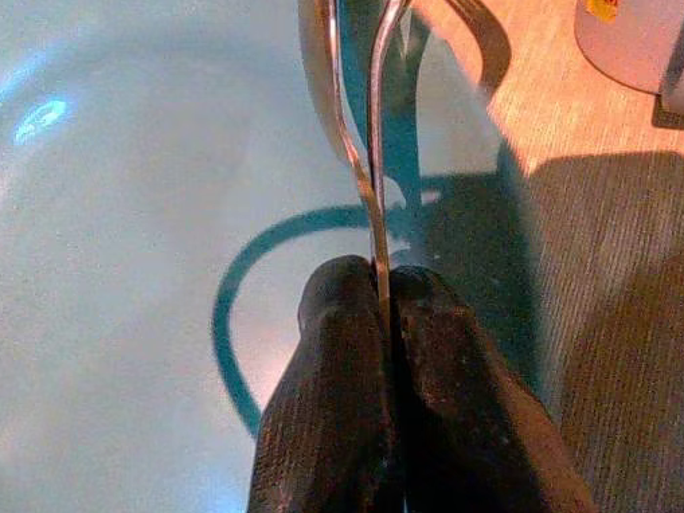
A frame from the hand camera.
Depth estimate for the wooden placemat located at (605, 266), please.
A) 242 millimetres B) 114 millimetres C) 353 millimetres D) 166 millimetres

D

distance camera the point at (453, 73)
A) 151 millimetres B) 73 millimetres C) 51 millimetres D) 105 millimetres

D

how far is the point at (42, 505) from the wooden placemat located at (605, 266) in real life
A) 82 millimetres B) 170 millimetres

B

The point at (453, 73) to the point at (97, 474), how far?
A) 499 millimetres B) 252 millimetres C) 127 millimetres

C

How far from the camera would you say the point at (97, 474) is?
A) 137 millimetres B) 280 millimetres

A

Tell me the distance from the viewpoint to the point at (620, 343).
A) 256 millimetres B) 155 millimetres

B

